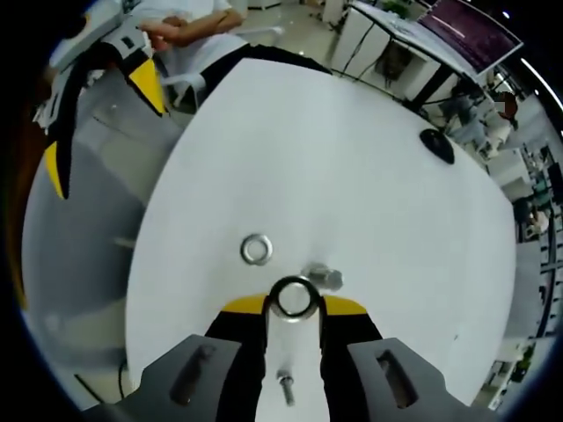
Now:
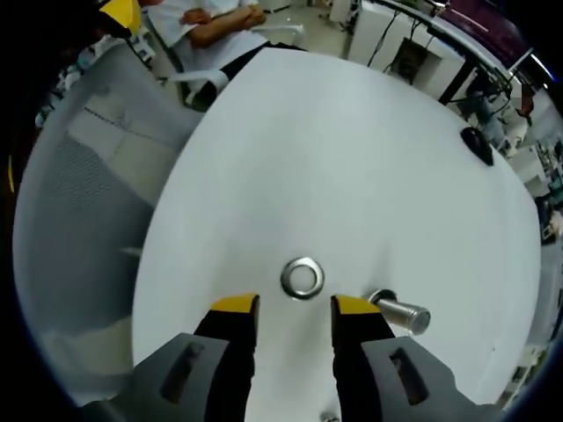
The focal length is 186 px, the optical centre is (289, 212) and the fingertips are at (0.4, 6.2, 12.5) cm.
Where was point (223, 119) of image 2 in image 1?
[206, 126]
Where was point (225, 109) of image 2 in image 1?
[208, 117]
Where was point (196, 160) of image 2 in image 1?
[181, 162]
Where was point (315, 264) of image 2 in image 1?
[268, 240]
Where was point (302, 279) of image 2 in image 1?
[256, 250]
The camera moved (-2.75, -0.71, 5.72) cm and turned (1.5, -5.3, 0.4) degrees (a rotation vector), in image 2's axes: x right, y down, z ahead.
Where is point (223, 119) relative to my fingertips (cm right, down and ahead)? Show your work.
Same point in image 1: (206, 126)
Lens distortion: large, but it has little effect on this depth
With the camera's turn undone = (206, 126) rotated by (-1.5, 5.3, -0.4) degrees = (226, 135)
Disparity in y = 135 - 119 = 16 px
Pixels from centre = 135 - 212 = -77 px
Depth = (focal length × move down - pixels from centre × move ahead) / disparity = (186 × (-0.71) - (-77) × 5.72) / 16 = (-132.06 - (-440.44)) / 16 = 308.38 / 16 = 19.3 cm
Right of the camera ≈ -7.9 cm
Down from the camera ≈ -11.3 cm
From the fingertips = (right, down, depth) - fingertips = (-7.9, -11.3, 19.3) - (0.4, 6.2, 12.5) = (-8.3, -17.5, 6.8) cm
Between the fingers? no
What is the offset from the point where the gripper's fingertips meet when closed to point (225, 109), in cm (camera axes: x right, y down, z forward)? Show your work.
Same point in image 1: (208, 117)
Lens distortion: too large to triangulate
Estimated depth ≈ 19.8 cm
Right of the camera ≈ -8.0 cm
Down from the camera ≈ -13.0 cm
From the fingertips = (right, down, depth) - fingertips = (-8.0, -13.0, 19.8) - (0.4, 6.2, 12.5) = (-8.4, -19.2, 7.3) cm
Between the fingers? no
